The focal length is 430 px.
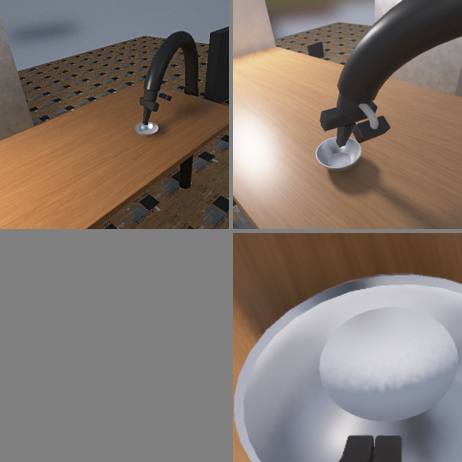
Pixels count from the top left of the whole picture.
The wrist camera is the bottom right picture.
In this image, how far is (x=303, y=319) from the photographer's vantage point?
5.84 inches

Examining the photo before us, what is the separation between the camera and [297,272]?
162 mm

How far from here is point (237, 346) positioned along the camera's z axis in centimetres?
17.9

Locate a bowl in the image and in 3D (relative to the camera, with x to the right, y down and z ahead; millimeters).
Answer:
(393, 384), at (20, 16, 184)

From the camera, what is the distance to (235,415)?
0.151 metres

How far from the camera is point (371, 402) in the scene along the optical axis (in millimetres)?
189

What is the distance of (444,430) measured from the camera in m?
0.189

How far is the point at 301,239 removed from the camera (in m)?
0.155

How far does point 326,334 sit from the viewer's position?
16.9cm
